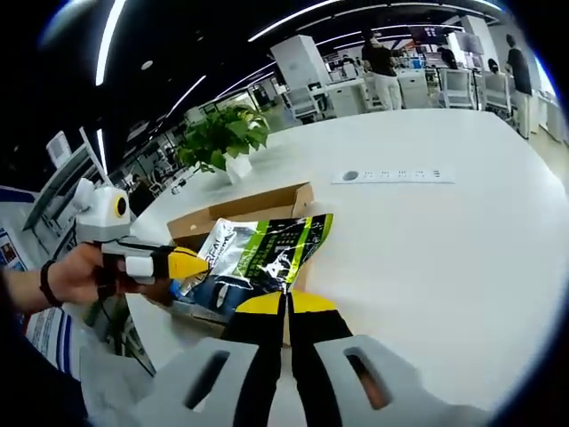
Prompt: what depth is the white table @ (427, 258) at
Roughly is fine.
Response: About 203 millimeters

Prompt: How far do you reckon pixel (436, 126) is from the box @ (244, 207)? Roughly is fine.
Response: About 686 millimeters

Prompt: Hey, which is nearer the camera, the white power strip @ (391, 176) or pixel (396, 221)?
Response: Pixel (396, 221)

